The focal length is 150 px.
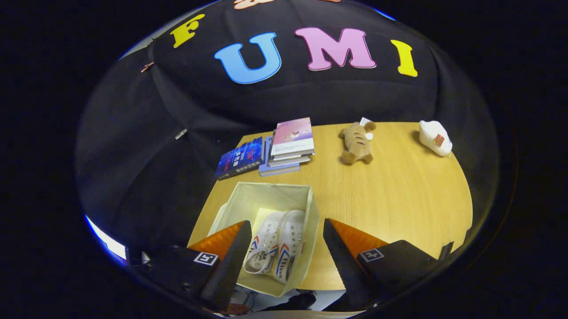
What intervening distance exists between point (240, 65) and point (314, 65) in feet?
1.161

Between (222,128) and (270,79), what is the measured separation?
49.1 cm

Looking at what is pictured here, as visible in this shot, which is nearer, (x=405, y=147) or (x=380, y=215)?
(x=380, y=215)

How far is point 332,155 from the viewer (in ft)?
1.853

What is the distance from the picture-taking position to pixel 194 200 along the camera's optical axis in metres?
0.829

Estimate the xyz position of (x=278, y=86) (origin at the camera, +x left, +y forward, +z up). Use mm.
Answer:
(47, 618, 443)

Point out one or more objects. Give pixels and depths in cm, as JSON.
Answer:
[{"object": "wooden table", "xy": [399, 199], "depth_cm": 33.6}, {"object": "brown plush toy", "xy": [356, 142], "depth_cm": 48.7}, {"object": "dark blue book", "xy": [239, 158], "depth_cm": 62.1}, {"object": "pale fabric storage box", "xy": [310, 208], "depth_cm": 26.1}]

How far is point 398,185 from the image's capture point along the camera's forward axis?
14.51 inches

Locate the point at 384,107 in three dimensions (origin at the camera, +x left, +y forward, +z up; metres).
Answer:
(-0.533, 0.607, 0.360)

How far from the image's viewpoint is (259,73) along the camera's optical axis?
0.560 metres

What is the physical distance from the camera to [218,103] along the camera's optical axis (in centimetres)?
71.4

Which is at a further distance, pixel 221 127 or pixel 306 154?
pixel 221 127

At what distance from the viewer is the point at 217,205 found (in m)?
0.543

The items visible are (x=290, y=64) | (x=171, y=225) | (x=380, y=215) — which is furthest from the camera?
(x=171, y=225)

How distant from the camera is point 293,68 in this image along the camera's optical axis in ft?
1.736

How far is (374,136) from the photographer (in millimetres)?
572

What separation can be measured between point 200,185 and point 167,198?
0.954 feet

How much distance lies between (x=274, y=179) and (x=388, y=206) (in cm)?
41.6
